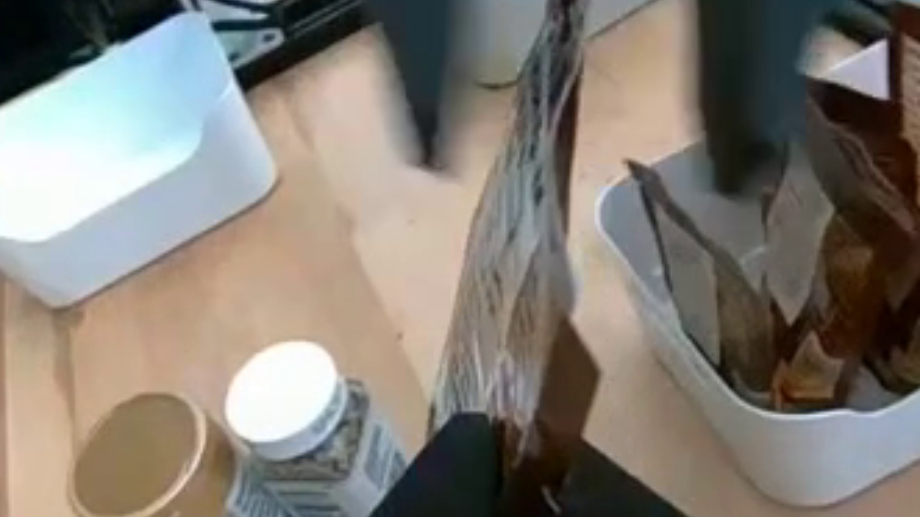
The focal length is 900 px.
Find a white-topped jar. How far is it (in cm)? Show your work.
Pixel: (304, 415)
Opposite edges: (265, 477), (371, 397)
Size in the image = √((371 - 265)² + (477 - 397)²) = 133 px
Real size ≈ 5.1 cm
Distance = focal length · real size / size in the image = 900 · 5.1 / 133 = 34.5 cm
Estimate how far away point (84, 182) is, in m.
0.668
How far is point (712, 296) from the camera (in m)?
0.311
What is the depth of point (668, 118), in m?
0.511
